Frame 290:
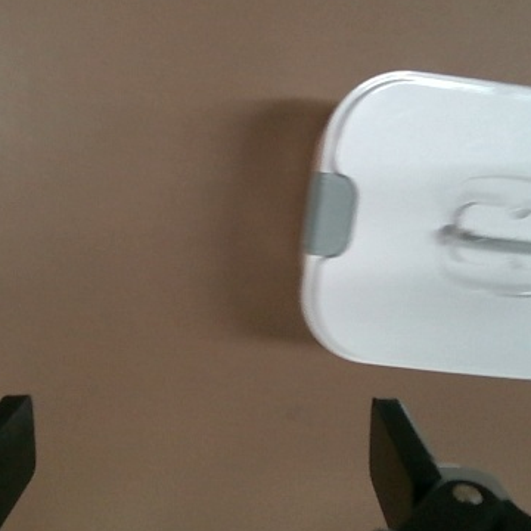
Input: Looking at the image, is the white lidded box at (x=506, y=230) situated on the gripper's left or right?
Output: right
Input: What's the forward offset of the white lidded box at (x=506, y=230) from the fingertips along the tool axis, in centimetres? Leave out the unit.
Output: 30.4
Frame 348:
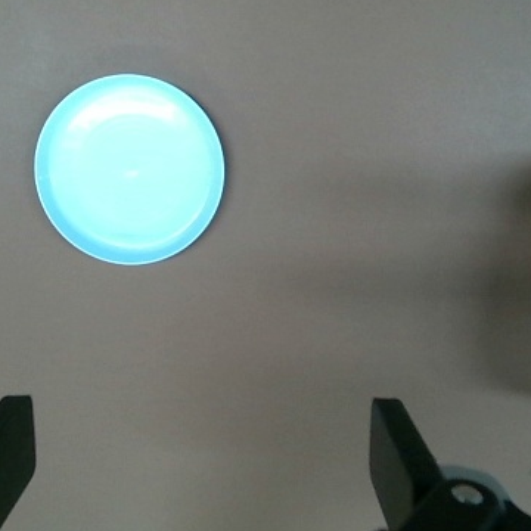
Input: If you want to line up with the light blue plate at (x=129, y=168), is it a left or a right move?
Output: left
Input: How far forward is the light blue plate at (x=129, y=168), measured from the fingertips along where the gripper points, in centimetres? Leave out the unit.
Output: 41.1
